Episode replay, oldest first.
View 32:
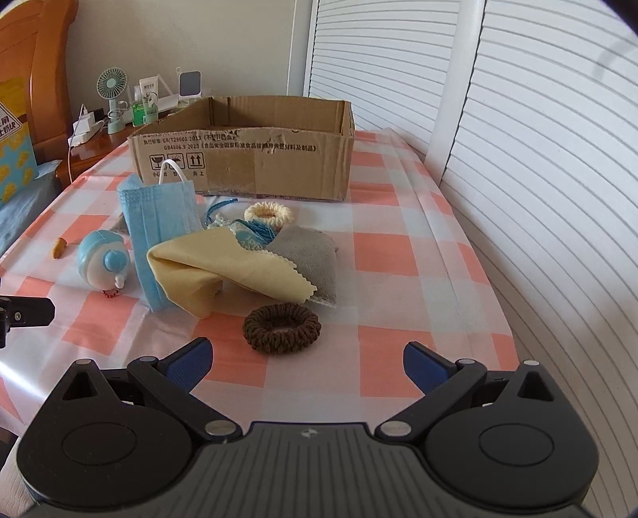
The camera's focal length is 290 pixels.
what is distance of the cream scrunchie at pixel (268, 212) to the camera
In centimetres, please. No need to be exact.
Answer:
30
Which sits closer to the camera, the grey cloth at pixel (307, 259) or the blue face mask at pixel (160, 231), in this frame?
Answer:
blue face mask
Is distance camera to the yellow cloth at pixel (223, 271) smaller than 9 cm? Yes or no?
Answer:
No
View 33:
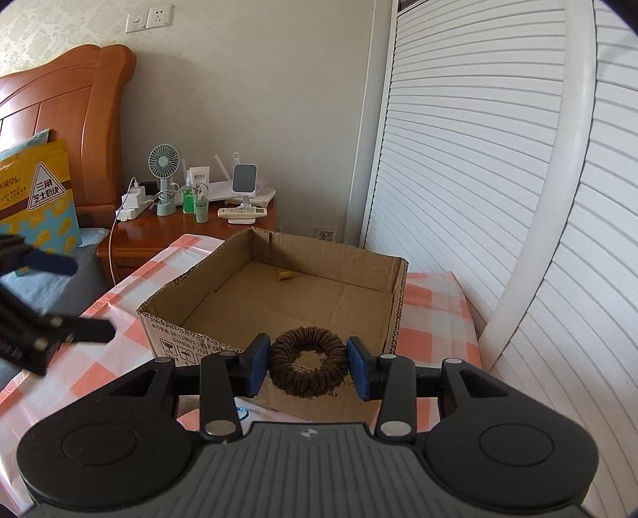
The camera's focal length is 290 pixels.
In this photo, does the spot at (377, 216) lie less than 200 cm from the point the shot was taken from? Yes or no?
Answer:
Yes
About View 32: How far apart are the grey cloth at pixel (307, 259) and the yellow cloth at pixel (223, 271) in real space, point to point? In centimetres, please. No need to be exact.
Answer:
6
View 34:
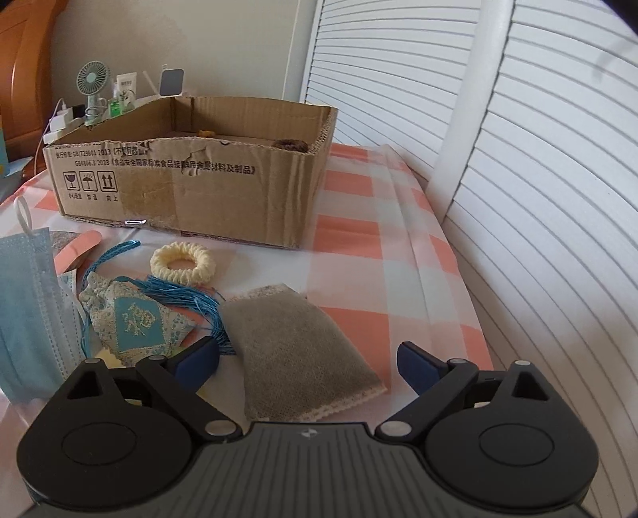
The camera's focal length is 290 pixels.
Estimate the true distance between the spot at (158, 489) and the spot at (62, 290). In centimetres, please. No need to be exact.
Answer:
17
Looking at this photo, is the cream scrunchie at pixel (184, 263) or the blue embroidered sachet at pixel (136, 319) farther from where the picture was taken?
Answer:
cream scrunchie
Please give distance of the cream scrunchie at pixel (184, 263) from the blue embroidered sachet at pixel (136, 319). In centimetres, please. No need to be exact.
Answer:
7
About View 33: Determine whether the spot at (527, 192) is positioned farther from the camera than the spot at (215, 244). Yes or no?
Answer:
No
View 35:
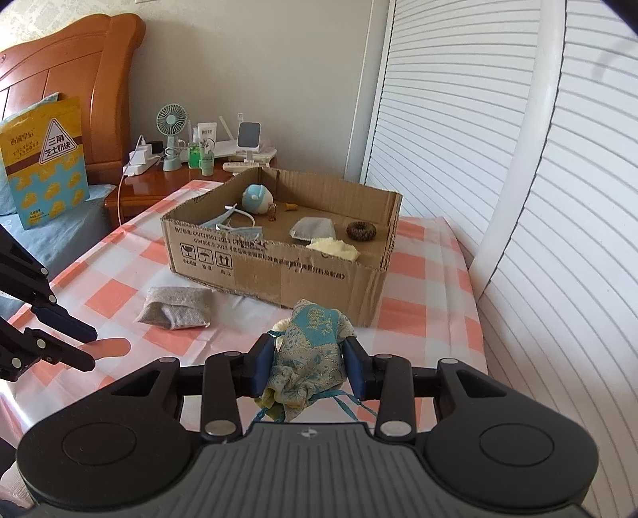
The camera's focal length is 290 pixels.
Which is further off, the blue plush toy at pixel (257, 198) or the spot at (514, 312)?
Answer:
blue plush toy at pixel (257, 198)
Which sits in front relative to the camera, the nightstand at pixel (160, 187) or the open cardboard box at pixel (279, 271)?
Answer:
open cardboard box
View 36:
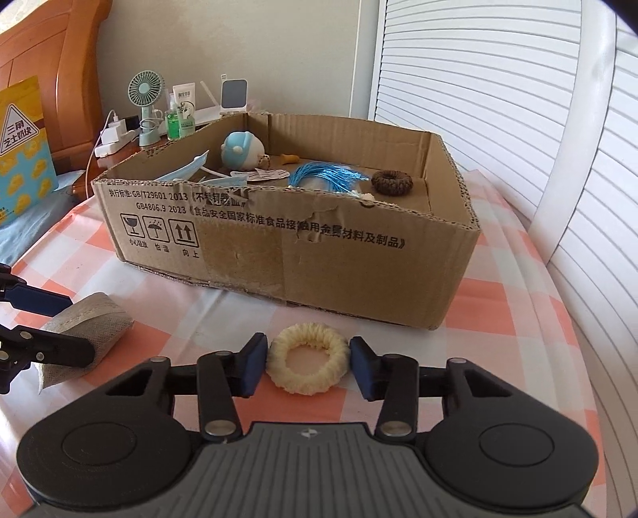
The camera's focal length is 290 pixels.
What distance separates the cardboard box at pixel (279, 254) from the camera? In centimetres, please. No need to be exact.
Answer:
16
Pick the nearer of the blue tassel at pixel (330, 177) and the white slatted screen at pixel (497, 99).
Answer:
blue tassel
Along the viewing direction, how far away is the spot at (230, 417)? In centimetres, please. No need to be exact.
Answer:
6
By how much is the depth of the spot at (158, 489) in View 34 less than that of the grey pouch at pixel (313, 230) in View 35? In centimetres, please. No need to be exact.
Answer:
36
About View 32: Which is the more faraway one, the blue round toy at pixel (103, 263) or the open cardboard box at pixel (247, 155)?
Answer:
open cardboard box
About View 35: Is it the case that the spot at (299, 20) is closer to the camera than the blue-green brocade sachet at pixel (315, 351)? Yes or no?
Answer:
No
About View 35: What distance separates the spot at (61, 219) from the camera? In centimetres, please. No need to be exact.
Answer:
59
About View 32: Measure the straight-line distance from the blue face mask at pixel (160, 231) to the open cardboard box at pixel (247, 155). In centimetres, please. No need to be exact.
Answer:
15
